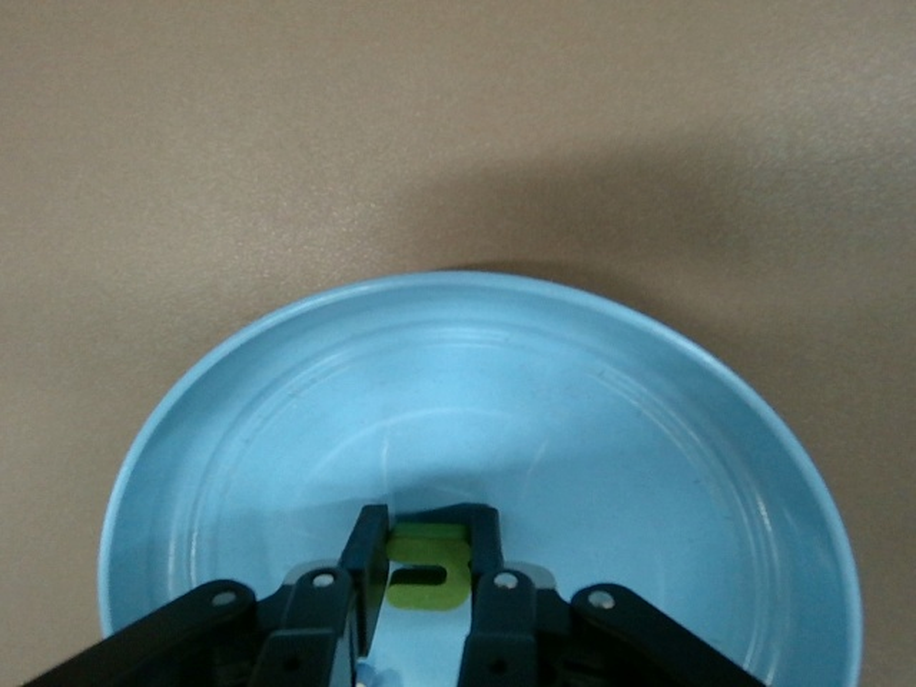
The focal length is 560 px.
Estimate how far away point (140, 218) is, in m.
0.159
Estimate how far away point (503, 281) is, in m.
0.123
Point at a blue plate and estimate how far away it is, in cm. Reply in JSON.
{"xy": [634, 465], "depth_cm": 15.3}
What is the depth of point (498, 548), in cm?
13.5
